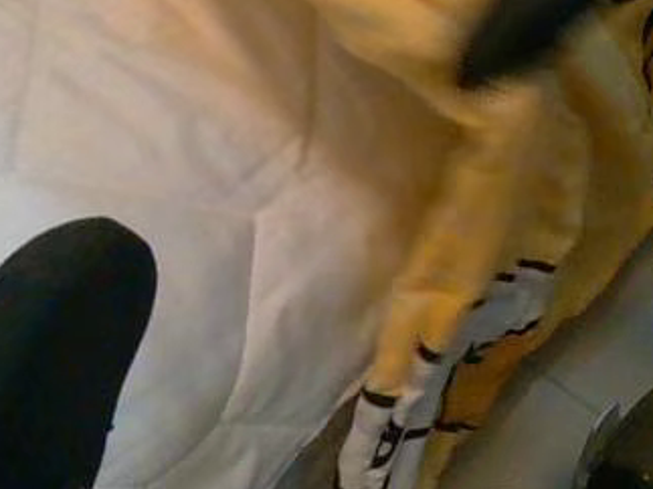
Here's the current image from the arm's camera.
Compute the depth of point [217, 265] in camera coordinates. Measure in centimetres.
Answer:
The camera is 31.6 centimetres from point [217, 265].
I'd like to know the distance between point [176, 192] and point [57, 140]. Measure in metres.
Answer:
~0.049 metres
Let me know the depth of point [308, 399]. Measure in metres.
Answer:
Roughly 0.356 metres.
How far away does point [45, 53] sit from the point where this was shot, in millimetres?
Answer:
Roughly 331 millimetres from the viewpoint.
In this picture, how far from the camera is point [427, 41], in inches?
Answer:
It's roughly 10.0 inches from the lens.
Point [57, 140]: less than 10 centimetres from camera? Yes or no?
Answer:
No.
